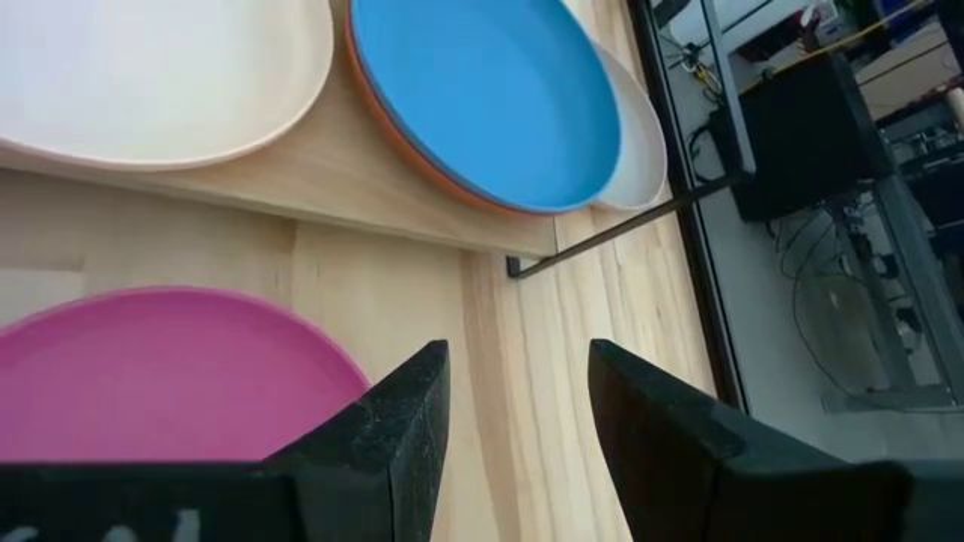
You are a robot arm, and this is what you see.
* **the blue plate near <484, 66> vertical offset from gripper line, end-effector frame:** Up: 7.2 centimetres
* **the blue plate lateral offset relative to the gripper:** Left: 0.7 centimetres
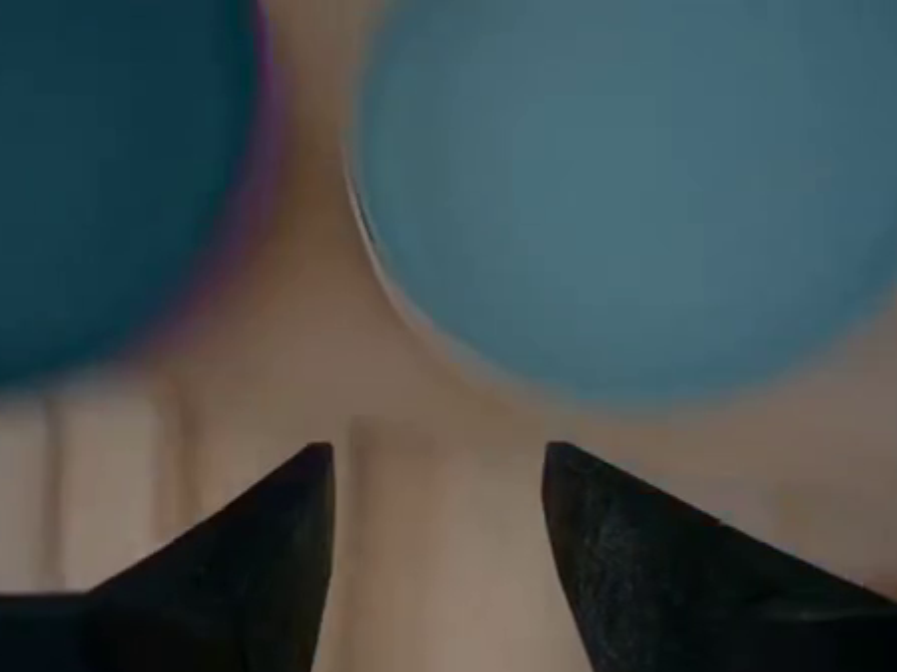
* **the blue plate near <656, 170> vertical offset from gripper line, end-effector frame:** Up: 4.3 centimetres
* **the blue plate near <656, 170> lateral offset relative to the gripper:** Right: 7.8 centimetres
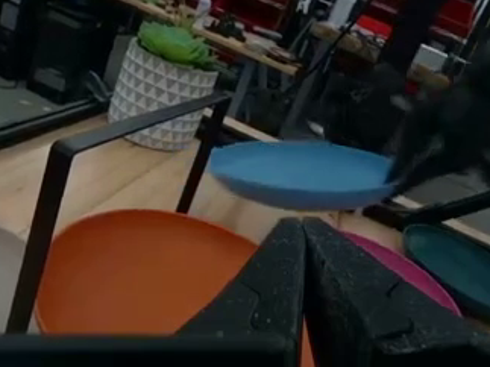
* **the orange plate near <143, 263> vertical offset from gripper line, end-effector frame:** Down: 13.4 centimetres
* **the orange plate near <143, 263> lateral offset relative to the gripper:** Left: 9.6 centimetres
